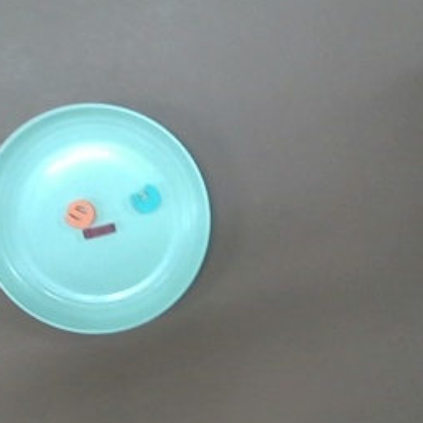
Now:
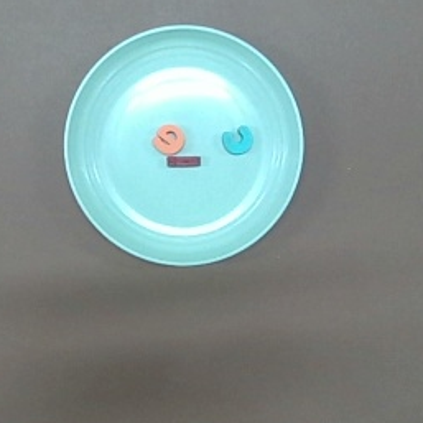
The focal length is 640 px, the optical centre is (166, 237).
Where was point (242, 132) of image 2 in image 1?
[148, 191]
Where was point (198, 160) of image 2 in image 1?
[112, 226]
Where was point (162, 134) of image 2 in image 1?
[71, 210]
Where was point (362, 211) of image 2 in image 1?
[281, 236]
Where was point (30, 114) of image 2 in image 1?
out of view
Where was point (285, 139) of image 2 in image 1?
[189, 188]
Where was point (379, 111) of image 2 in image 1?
[273, 139]
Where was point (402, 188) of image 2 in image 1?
[313, 206]
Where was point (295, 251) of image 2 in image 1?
[227, 288]
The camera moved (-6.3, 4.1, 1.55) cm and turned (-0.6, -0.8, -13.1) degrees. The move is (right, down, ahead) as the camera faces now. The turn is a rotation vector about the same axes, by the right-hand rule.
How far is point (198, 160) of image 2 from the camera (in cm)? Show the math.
Match in image 1: (112, 226)
Lens distortion: small
Corrected for the turn = (112, 226) rotated by (0.6, 0.8, 13.1) degrees = (126, 208)
Parallax in x = 126 - 198 = -72 px
Pixels from centre = 126 - 166 = -40 px
Depth = (focal length * move right - pixels from centre * move ahead) / parallax = (640 * (-6.3) - (-40) * 1.55) / (-72) = (-4032 - (-62)) / (-72) = -3970 / (-72) = 55.1 cm
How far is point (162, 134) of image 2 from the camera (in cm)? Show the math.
Match in image 1: (71, 210)
Lens distortion: small
Corrected for the turn = (71, 210) rotated by (0.6, 0.8, 13.1) degrees = (89, 184)
Parallax in x = 89 - 162 = -73 px
Pixels from centre = 89 - 166 = -77 px
Depth = (focal length * move right - pixels from centre * move ahead) / parallax = (640 * (-6.3) - (-77) * 1.55) / (-73) = (-4032 - (-119.35)) / (-73) = -3912.65 / (-73) = 53.6 cm
